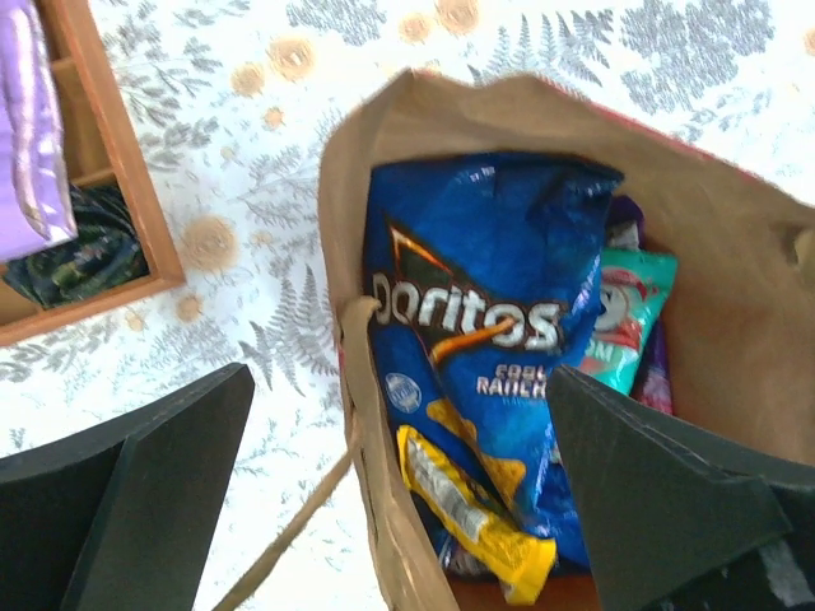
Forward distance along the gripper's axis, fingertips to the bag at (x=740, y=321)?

approximately 0.092 m

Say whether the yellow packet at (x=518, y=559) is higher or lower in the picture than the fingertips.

lower

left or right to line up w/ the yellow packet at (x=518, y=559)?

right

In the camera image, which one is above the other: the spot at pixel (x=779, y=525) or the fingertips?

the fingertips

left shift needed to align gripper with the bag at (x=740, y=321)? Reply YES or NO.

NO

